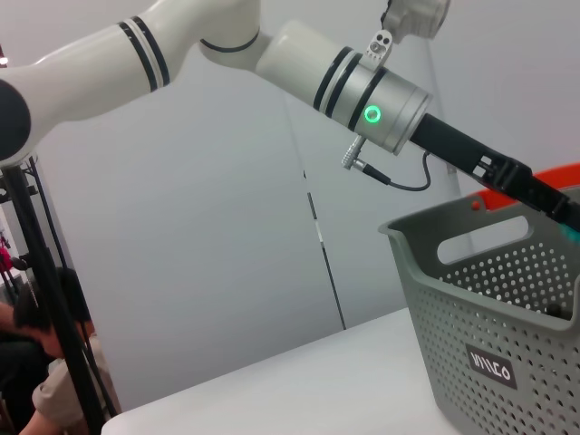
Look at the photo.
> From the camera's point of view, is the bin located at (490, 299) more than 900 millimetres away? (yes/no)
no
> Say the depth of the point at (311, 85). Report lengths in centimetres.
46.4 centimetres
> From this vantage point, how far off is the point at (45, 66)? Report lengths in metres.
0.404 metres
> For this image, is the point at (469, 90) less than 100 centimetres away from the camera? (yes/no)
yes
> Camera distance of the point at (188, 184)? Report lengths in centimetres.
92.4 centimetres
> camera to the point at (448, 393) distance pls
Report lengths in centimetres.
50.5 centimetres
